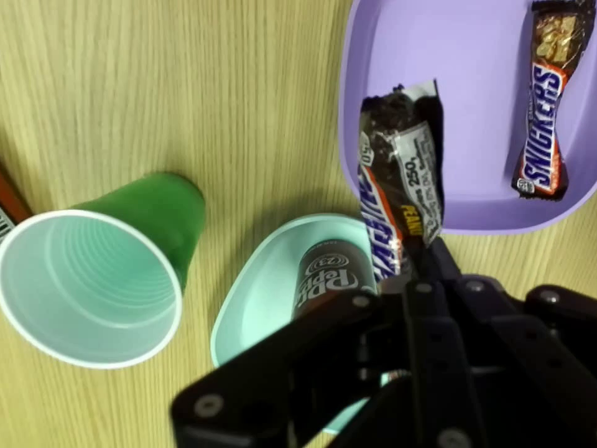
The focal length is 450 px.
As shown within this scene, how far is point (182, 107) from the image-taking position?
319mm

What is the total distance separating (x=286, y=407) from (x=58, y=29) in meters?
0.309

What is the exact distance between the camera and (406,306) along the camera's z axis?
11.2 centimetres

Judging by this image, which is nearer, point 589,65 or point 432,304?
point 432,304

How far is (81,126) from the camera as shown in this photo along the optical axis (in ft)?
1.079

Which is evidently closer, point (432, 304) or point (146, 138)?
point (432, 304)

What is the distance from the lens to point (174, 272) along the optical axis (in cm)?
23.3

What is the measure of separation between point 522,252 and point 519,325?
28.2 centimetres

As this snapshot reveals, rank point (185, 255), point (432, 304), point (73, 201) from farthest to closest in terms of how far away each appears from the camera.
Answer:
point (73, 201)
point (185, 255)
point (432, 304)

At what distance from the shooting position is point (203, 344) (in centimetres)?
39.9

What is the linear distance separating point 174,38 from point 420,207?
0.222m

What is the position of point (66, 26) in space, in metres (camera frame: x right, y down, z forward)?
(-0.146, -0.126, 0.303)

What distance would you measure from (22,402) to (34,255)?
0.816ft

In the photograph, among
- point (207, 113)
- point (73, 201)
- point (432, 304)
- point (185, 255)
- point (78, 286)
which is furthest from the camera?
point (73, 201)

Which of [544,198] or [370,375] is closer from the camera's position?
[370,375]

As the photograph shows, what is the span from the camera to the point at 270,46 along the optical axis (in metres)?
0.298

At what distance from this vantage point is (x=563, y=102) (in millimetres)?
297

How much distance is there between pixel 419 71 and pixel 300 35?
8.2 centimetres

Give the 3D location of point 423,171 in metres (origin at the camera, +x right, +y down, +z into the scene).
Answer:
(0.043, -0.018, 0.151)

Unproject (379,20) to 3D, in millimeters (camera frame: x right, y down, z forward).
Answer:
(51, -130, 284)

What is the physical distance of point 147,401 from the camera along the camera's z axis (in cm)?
42.8

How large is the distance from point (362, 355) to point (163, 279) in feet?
0.753

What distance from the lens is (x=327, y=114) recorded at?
314 millimetres
